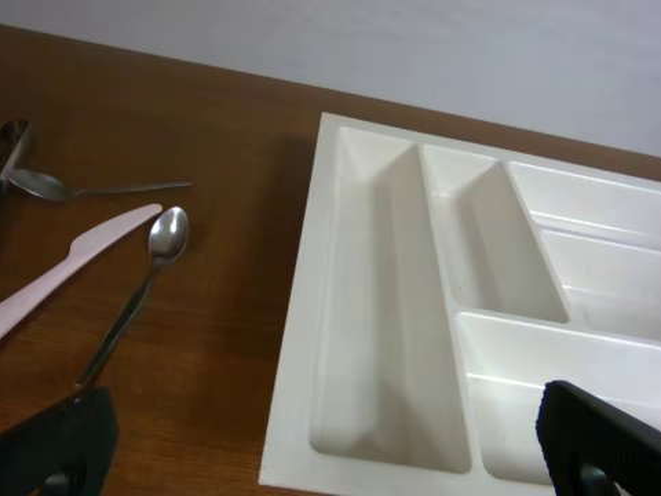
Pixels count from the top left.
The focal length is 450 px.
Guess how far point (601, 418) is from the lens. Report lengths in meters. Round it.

About 0.08 meters.

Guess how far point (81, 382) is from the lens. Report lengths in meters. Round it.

About 0.23 meters.

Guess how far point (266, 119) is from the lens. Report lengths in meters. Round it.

About 0.49 meters.

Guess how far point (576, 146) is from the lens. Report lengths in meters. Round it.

About 0.61 meters.

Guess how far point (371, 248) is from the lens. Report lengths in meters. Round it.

About 0.36 meters.

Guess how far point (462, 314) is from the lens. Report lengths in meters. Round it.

About 0.26 meters.

